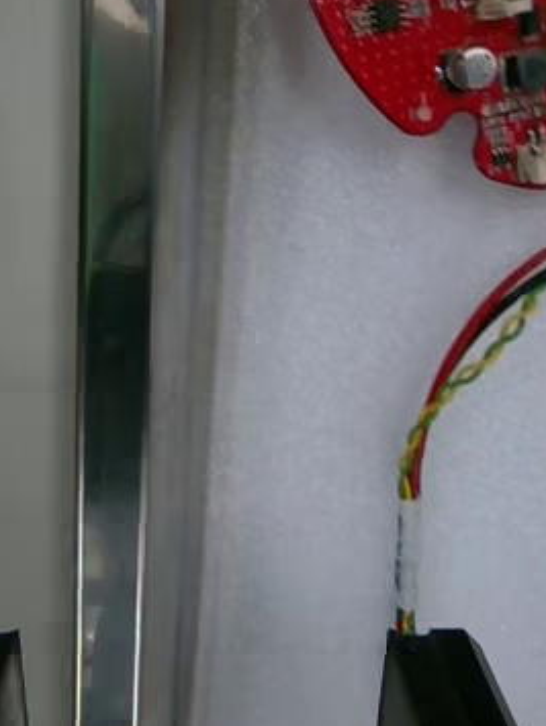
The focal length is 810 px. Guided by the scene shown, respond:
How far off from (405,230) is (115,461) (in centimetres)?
6.4

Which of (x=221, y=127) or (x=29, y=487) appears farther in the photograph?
(x=29, y=487)

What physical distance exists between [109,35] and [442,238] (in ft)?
0.224

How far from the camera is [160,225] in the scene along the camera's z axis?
12.1cm

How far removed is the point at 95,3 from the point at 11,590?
122 mm

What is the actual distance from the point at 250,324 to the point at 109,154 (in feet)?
0.152

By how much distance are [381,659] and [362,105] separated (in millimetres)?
110

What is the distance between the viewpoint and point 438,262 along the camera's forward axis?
14.6 centimetres

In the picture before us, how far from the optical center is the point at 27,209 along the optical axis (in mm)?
145

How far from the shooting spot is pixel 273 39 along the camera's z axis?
132mm

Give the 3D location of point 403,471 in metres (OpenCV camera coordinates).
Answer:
(0.024, 0.020, 0.157)

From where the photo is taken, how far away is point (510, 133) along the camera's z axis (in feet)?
0.424

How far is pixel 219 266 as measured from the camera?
145mm

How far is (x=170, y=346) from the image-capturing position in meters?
0.135

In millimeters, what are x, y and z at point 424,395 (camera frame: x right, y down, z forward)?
(28, 6, 154)

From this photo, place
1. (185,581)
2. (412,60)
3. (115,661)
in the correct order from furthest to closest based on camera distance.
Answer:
(185,581), (115,661), (412,60)

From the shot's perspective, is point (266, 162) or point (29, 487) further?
point (29, 487)

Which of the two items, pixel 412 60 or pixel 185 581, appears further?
pixel 185 581

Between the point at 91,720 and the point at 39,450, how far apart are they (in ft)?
0.162

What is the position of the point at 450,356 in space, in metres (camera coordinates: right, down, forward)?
(0.032, -0.001, 0.152)

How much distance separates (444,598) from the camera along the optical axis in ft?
0.555

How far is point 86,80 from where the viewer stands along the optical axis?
0.111 m

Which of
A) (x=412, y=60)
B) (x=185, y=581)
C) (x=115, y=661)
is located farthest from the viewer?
(x=185, y=581)
